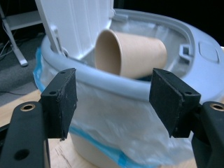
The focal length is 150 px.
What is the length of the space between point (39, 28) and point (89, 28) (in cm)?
223.9

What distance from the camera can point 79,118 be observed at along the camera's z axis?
0.546 feet

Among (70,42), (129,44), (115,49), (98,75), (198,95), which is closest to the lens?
(198,95)

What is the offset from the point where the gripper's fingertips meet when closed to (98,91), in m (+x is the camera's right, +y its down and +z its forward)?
(-0.016, 0.004, 0.021)

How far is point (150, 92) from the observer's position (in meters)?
0.12

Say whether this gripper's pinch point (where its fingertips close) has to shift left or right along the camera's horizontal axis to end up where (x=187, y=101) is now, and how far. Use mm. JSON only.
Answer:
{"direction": "right", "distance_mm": 33}

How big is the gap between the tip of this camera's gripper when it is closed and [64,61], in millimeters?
65

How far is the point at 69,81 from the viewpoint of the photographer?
90 millimetres

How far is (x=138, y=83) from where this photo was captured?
5.05 inches

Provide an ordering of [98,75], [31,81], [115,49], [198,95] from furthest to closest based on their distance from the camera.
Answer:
[31,81]
[115,49]
[98,75]
[198,95]

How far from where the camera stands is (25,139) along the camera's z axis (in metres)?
0.05

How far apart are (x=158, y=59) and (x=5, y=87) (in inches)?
59.92

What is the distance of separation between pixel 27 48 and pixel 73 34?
2002mm

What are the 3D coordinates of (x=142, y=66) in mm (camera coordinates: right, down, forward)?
(40, -23, 206)

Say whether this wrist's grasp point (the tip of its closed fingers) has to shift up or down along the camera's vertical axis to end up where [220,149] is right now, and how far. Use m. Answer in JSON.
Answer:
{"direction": "down", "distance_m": 0.021}

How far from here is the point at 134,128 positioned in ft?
0.48

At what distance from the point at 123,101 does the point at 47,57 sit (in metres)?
0.09

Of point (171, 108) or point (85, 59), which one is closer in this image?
point (171, 108)

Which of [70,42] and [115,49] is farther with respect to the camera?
[115,49]

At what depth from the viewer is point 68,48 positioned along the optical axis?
6.59 inches

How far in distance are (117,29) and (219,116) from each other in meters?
0.23

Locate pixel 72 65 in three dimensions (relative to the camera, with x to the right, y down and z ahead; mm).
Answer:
(-38, -18, 142)

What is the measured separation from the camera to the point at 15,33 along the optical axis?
1.84m

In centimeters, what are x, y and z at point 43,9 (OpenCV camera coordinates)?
(-5.7, -6.2, 12.2)

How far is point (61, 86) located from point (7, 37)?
2.20m

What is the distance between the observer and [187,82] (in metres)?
0.13

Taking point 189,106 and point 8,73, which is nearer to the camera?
point 189,106
